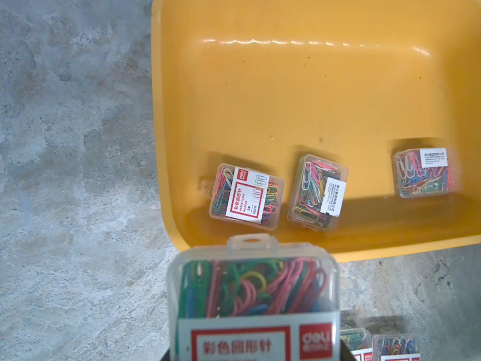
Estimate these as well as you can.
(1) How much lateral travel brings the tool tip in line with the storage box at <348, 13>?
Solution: 0.100 metres to the right
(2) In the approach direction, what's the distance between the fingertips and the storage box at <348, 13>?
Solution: approximately 0.268 metres
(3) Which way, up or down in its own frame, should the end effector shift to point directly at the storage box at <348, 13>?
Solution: up
